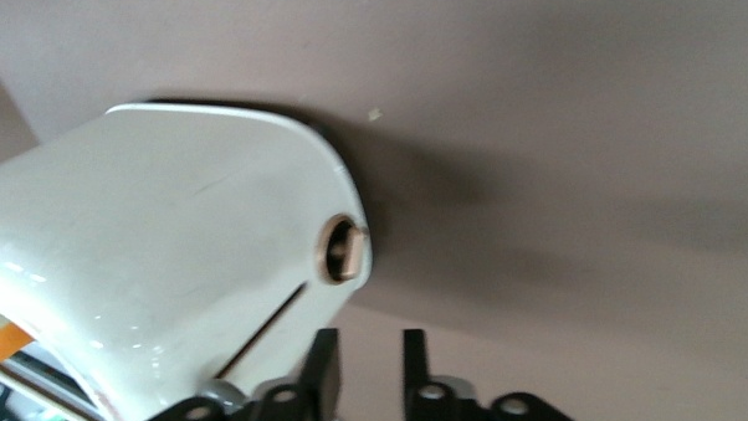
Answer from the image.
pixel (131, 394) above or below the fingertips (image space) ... below
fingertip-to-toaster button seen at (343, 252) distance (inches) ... 4
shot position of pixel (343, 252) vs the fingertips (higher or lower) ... higher
